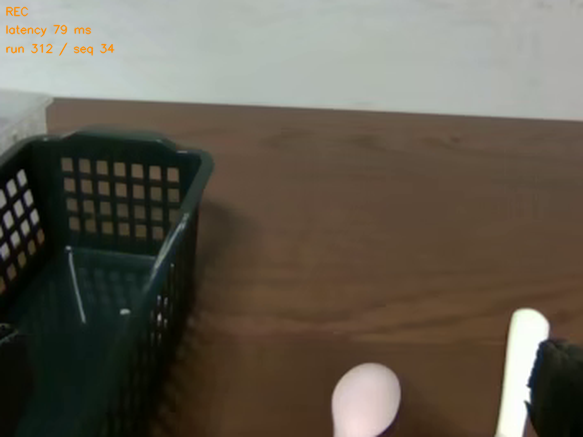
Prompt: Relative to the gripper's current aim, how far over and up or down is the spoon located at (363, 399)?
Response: Right by 1.8 in / down by 5.9 in

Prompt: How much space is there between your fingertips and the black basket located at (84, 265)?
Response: 11.8 in

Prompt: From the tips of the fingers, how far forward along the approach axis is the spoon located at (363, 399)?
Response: 5.3 in

